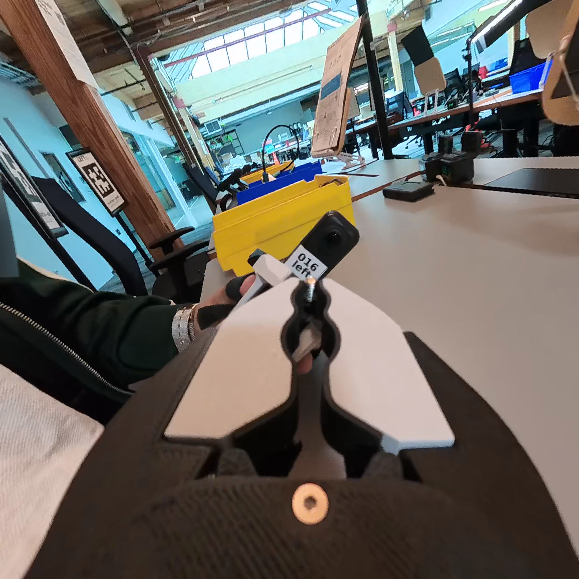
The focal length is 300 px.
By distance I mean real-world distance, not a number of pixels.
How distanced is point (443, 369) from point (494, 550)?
43 millimetres

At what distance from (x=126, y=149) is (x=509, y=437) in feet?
6.861

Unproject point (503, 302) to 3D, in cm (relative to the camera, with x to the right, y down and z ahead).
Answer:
(20.9, 1.4, 27.3)

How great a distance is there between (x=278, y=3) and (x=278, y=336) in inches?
269.85

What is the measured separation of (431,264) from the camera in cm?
38.2

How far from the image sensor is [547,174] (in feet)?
1.664

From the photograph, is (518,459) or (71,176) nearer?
(518,459)

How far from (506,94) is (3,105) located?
5677 millimetres

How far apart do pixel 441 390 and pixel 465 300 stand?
26.7 centimetres

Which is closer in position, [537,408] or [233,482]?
[233,482]

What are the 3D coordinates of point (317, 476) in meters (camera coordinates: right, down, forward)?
(0.020, 0.129, 0.198)

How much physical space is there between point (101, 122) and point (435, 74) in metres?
2.338

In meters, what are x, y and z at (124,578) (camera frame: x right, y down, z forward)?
(-0.023, 0.041, 0.042)

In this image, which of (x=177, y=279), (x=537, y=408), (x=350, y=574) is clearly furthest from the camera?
(x=177, y=279)

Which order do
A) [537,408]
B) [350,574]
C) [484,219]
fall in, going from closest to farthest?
[350,574] → [537,408] → [484,219]

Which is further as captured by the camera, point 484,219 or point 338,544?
point 484,219

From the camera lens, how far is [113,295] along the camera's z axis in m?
0.400

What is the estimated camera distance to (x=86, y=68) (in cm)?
167.5

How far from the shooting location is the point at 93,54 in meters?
4.779

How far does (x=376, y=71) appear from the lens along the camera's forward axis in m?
1.468

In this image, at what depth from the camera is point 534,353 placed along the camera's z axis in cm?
21.4

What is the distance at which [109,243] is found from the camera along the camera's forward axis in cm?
119.0

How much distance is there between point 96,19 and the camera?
14.774ft
